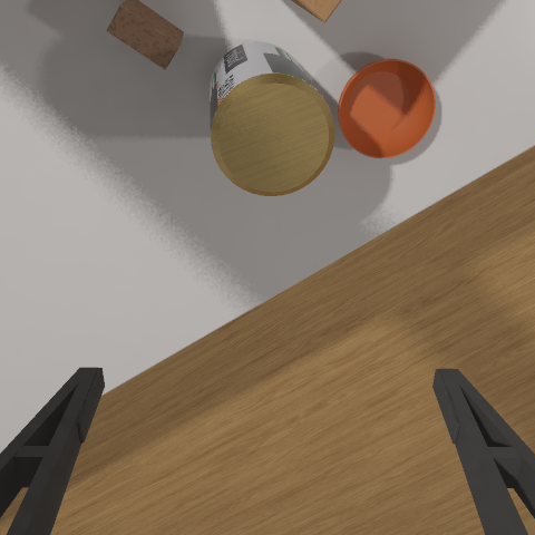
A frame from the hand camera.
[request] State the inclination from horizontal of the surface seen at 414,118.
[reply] 52°
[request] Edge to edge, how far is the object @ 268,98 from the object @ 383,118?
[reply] 21 millimeters
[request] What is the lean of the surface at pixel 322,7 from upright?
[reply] 90°
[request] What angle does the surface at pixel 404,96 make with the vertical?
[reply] 88°
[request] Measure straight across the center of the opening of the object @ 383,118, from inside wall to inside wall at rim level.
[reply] 66 millimeters
